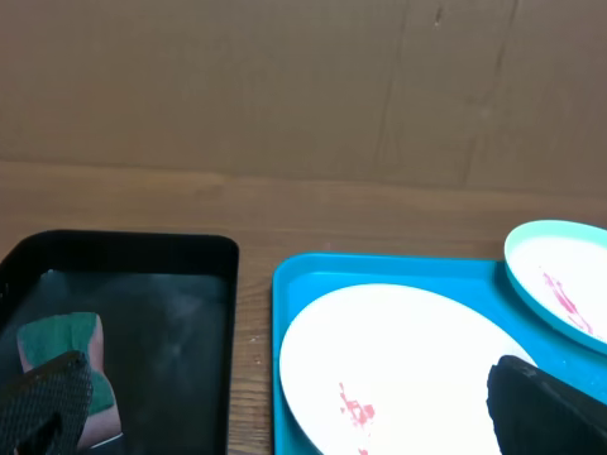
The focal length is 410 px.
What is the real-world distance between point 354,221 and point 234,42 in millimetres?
281

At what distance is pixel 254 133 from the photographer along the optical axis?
1.945ft

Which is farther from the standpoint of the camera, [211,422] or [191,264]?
[191,264]

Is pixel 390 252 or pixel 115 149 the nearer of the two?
pixel 390 252

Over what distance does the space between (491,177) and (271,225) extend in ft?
1.239

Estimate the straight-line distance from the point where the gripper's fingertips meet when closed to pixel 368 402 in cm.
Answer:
20.9

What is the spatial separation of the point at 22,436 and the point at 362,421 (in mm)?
233

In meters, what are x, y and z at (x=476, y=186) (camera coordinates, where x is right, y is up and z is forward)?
(0.272, 0.065, 0.655)

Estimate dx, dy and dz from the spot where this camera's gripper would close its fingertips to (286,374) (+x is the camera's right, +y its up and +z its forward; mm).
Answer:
(-8, -63, 175)

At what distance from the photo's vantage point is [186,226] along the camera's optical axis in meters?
0.469

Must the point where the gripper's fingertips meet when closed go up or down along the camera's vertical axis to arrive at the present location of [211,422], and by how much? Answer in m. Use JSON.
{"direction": "down", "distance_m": 0.090}

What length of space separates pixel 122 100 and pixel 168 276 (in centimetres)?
31.3

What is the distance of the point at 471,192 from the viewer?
25.00 inches

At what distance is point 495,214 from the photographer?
57.5cm

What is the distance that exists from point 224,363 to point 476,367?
18.8 cm

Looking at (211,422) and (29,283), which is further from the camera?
(29,283)

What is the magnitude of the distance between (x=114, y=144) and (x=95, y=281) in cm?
29.7

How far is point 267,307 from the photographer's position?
1.184 feet

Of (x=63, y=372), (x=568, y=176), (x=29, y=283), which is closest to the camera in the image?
(x=63, y=372)

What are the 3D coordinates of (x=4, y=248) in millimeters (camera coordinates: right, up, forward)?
(-298, -21, 397)

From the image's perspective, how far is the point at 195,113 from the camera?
57.4 centimetres

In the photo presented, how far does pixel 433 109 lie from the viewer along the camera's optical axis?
0.592 m

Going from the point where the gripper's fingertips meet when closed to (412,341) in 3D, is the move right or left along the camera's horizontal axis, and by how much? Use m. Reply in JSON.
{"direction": "right", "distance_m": 0.091}

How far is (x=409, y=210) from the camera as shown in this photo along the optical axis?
561mm

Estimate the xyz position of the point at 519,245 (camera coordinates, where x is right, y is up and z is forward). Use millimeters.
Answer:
(226, -19, 436)

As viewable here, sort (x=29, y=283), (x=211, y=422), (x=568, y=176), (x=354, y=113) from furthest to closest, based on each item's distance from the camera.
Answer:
(x=568, y=176), (x=354, y=113), (x=29, y=283), (x=211, y=422)

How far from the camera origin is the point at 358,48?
0.546 metres
